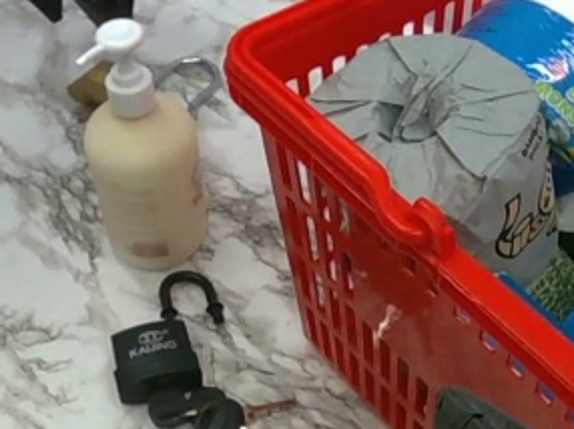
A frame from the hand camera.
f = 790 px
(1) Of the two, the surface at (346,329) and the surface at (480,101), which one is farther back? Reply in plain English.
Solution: The surface at (346,329) is the more distant one.
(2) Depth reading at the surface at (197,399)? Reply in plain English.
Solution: About 0.503m.
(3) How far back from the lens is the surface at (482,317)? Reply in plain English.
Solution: Looks like 0.292m.
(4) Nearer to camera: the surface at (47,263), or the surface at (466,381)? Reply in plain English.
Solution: Looks like the surface at (466,381).
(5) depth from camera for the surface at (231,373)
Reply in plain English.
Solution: Maybe 0.535m.
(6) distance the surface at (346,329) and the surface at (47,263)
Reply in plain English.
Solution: Approximately 0.265m.
